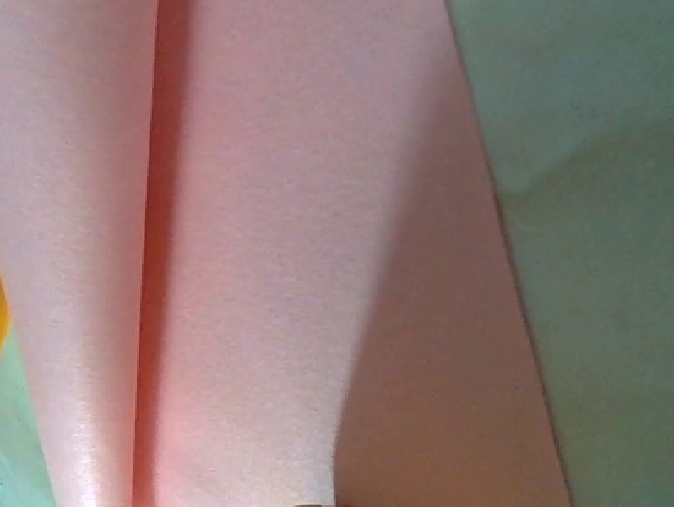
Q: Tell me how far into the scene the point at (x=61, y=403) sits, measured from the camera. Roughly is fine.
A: I'd estimate 10 cm.
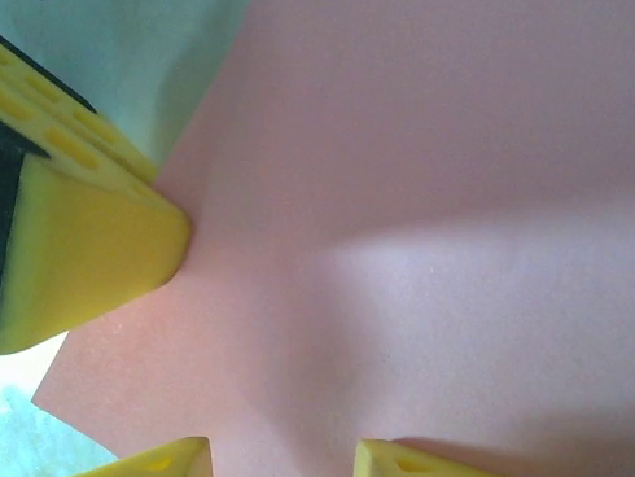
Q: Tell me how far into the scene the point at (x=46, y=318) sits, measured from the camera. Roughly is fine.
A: I'd estimate 8 cm.
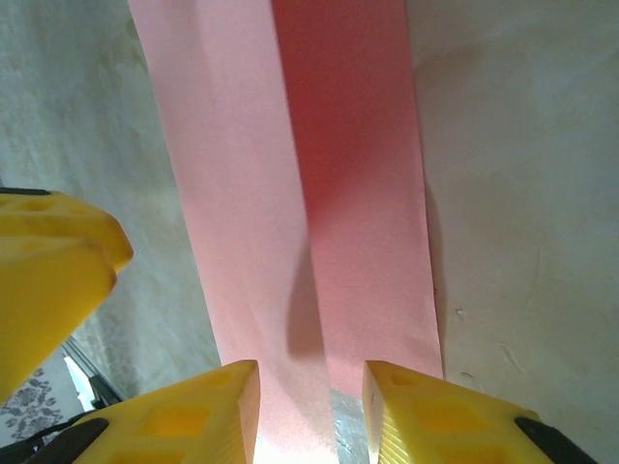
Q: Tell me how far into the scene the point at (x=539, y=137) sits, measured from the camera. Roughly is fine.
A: I'd estimate 7 cm.
